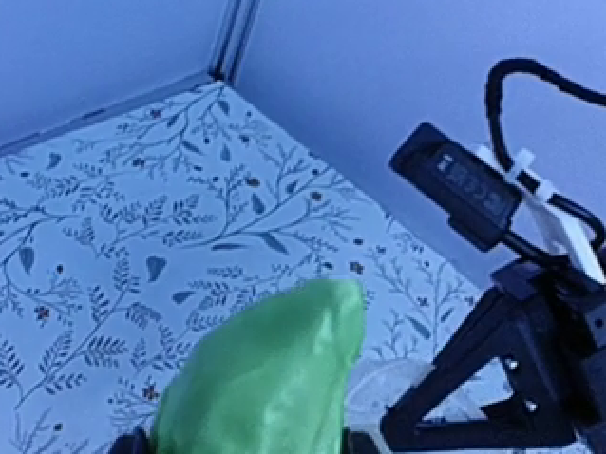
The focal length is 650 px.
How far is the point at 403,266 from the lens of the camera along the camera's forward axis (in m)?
0.699

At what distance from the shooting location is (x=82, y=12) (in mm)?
610

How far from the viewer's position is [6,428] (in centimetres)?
43.2

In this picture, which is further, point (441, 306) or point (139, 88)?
point (139, 88)

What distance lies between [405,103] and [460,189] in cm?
52.1

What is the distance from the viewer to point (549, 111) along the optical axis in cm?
64.5

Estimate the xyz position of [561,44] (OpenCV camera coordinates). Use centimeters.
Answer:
(26.6, -17.7, 60.6)

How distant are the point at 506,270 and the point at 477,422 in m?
0.068

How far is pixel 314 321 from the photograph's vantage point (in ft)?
0.277

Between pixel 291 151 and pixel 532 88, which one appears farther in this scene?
pixel 291 151

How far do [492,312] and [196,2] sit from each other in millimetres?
620

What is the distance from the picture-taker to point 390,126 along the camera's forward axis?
769 mm

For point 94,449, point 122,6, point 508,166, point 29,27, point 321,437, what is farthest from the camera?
point 122,6

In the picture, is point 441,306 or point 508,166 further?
point 441,306

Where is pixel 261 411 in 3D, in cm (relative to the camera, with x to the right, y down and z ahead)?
(-0.5, 2.3, 7.9)

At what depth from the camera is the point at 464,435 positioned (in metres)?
0.262

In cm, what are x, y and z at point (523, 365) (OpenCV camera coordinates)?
(8.7, 5.6, 24.3)

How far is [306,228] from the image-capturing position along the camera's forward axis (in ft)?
2.266

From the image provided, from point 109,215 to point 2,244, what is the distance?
11.0 cm

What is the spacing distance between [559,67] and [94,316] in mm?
511

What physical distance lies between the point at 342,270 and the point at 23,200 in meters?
0.326

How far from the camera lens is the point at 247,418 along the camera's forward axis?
0.258 ft

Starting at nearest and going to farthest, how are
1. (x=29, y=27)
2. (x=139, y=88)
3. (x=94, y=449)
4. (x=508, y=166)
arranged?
(x=508, y=166), (x=94, y=449), (x=29, y=27), (x=139, y=88)
